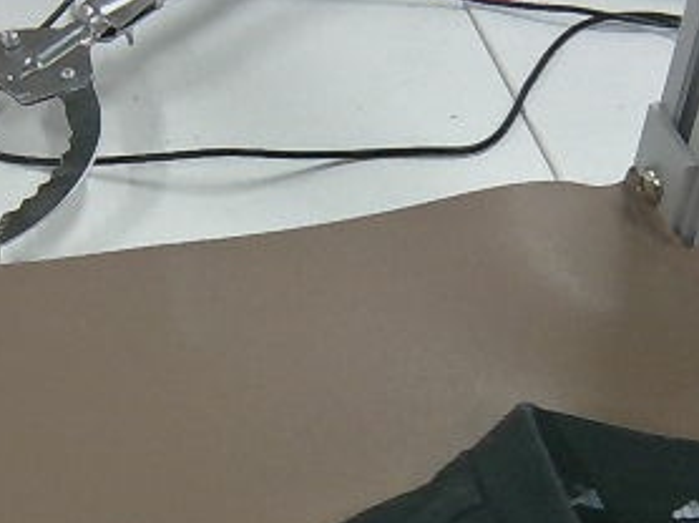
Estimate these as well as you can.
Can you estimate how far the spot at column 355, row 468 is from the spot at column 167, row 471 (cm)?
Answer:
4.0
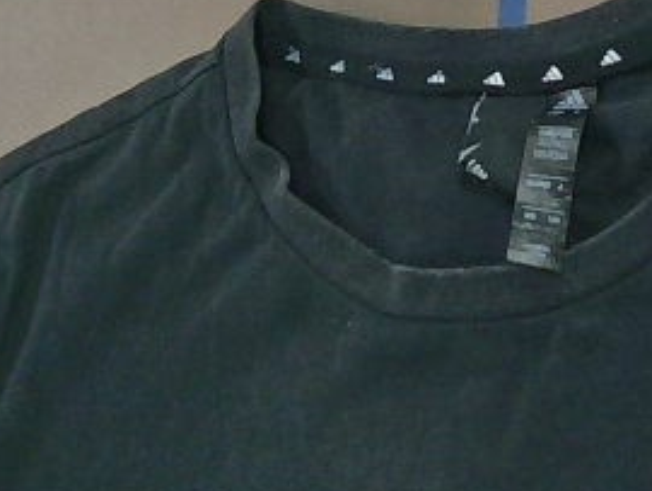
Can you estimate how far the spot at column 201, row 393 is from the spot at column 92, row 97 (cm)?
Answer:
13.7
